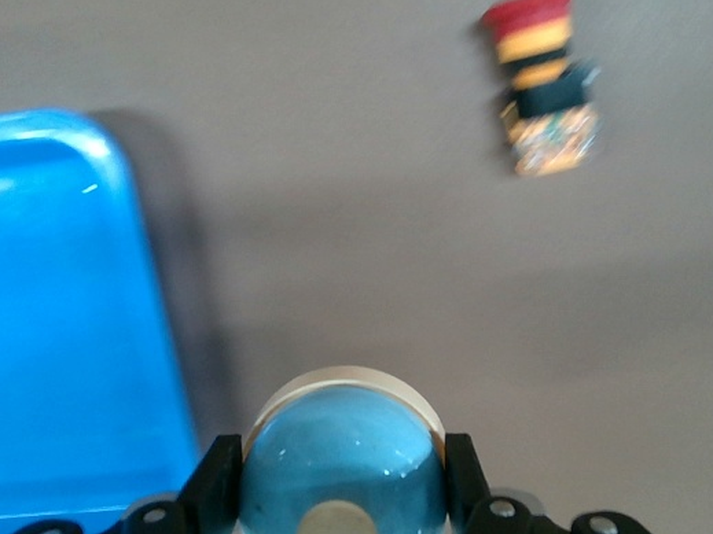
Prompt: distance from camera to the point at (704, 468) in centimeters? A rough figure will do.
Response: I'd estimate 30cm.

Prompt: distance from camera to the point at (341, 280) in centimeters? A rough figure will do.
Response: I'd estimate 29cm.

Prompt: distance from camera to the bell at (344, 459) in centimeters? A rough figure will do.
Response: I'd estimate 13cm.

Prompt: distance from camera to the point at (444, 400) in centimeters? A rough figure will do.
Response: I'd estimate 30cm.

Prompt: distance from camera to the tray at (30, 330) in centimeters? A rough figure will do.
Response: I'd estimate 31cm.

